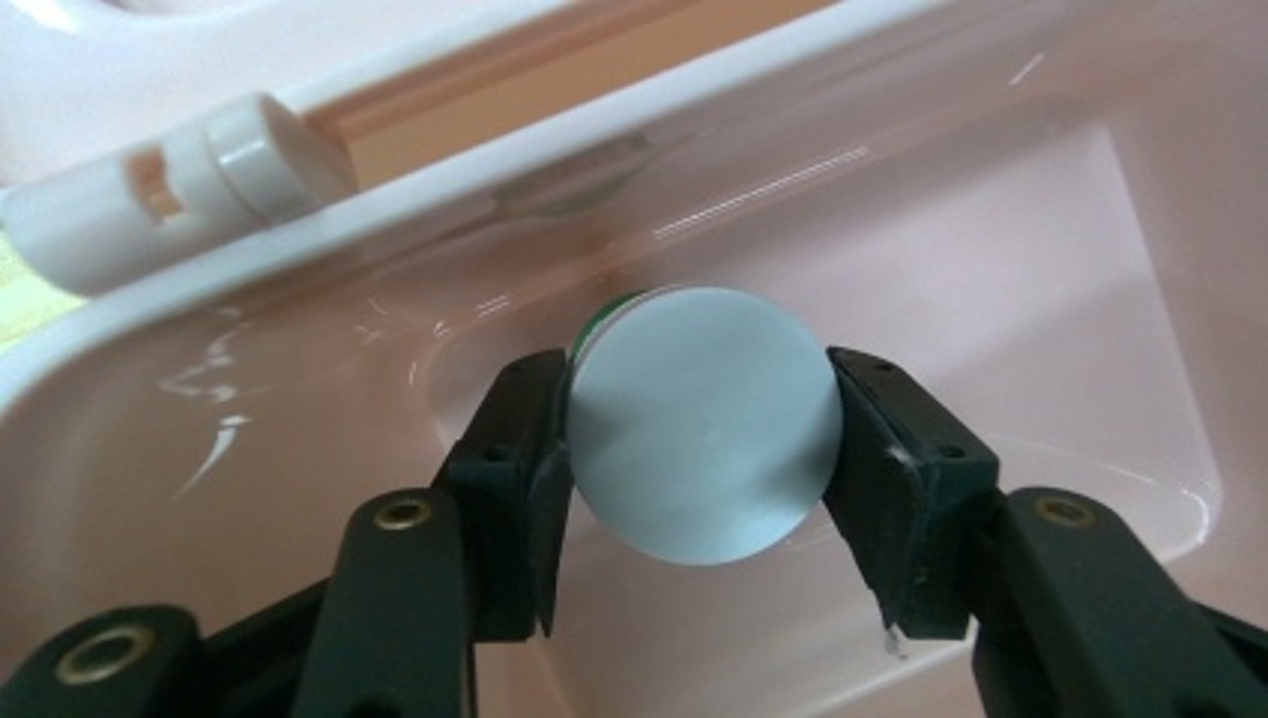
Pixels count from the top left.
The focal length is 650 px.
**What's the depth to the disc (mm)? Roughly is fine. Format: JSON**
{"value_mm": 84}

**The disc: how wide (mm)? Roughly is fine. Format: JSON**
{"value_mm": 36}

